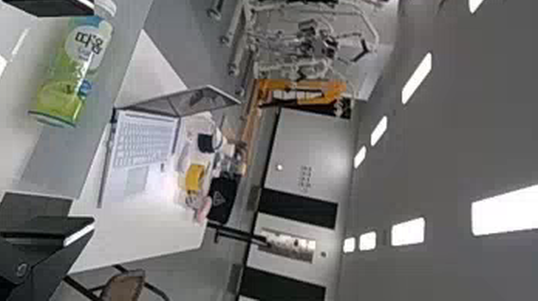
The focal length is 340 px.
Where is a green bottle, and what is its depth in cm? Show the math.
Position in the image: (59, 102)
Edge pixels: (57, 52), (96, 70)
Size in pixels = sqrt((96 - 57)**2 + (70 - 52)**2) = 43 px
Physical size ~ 5.2 cm
Distance from the camera = focal length * physical size / size in pixels = 340 * 5.2 / 43 = 41.1 cm
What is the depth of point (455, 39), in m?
4.21
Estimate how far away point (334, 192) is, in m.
7.88
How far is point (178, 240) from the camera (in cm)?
139.8
